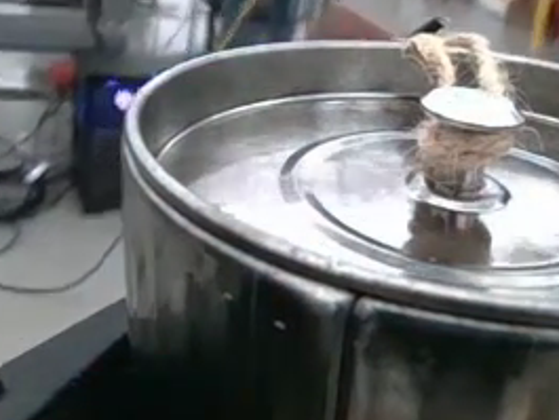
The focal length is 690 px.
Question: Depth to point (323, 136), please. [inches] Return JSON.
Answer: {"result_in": 4.3}

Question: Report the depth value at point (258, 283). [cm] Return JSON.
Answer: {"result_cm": 6.2}

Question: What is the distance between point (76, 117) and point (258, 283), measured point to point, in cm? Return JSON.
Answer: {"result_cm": 235.3}

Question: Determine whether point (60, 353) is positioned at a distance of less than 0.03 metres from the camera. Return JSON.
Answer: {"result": false}

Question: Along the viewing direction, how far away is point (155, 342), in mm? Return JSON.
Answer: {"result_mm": 77}

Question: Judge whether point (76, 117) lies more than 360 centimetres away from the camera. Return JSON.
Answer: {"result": false}

